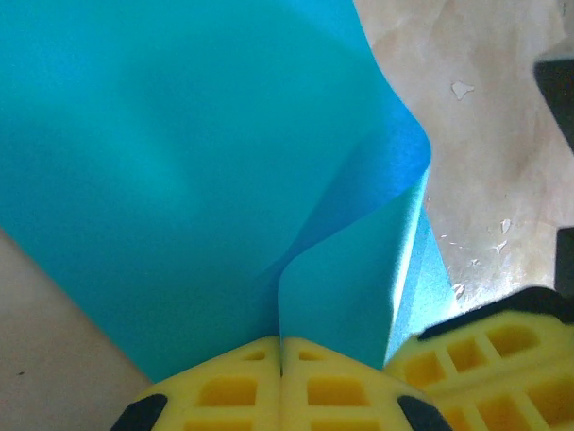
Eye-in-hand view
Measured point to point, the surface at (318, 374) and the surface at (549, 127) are 199 millimetres apart.
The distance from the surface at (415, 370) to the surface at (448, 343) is 12 millimetres.
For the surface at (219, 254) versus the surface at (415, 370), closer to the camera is the surface at (219, 254).
